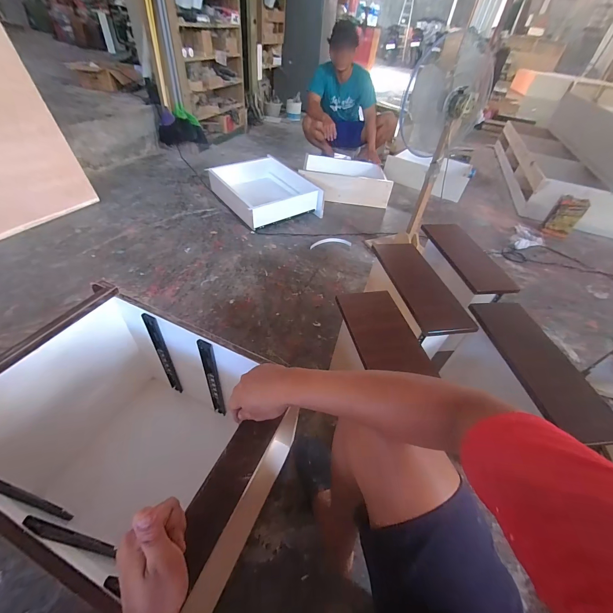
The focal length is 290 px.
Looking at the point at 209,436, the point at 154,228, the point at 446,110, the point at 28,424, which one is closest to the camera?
the point at 28,424

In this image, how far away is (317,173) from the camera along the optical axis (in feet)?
7.330

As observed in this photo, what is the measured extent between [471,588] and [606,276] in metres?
2.385

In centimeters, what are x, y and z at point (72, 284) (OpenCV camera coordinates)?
(-107.2, -10.0, 133.4)

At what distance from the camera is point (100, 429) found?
0.861 m

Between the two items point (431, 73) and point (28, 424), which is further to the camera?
point (431, 73)

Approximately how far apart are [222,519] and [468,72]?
180.8 cm

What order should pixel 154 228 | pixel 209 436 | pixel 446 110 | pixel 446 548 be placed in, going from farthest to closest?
pixel 154 228 → pixel 446 110 → pixel 209 436 → pixel 446 548

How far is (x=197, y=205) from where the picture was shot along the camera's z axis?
2.039 m

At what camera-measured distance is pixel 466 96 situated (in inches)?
47.13

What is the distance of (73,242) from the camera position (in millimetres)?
1618

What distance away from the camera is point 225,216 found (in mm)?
1902

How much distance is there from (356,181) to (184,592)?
231.9 cm

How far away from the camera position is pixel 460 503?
1.360 ft

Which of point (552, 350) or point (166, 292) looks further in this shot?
point (166, 292)

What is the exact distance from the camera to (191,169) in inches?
97.40

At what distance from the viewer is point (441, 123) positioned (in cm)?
132.3

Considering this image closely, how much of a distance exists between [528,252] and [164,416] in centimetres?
237.5

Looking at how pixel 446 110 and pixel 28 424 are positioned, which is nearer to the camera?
pixel 28 424

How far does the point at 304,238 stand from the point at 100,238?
1180 mm

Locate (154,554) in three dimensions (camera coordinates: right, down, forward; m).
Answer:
(-0.153, 0.249, 0.292)

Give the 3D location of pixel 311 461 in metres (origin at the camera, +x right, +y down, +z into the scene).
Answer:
(0.014, 0.441, 0.826)

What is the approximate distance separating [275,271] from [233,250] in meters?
0.305
